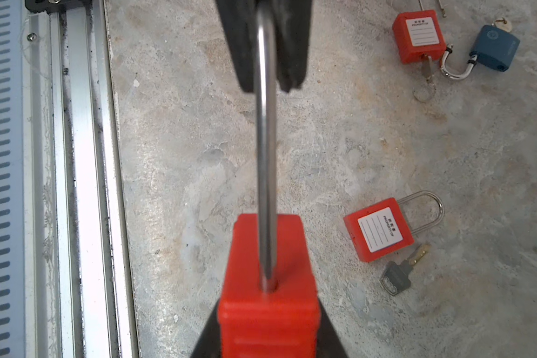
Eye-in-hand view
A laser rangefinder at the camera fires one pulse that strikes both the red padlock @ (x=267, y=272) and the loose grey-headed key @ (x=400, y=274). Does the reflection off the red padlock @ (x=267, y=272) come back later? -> no
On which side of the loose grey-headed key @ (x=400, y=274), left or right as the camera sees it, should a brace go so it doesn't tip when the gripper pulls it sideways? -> left
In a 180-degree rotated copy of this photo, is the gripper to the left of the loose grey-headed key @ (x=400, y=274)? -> no
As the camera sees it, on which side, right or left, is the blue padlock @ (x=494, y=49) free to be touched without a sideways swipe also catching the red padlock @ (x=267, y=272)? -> right
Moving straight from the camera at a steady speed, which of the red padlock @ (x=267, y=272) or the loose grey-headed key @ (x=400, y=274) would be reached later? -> the loose grey-headed key
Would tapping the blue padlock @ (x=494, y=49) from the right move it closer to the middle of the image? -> yes
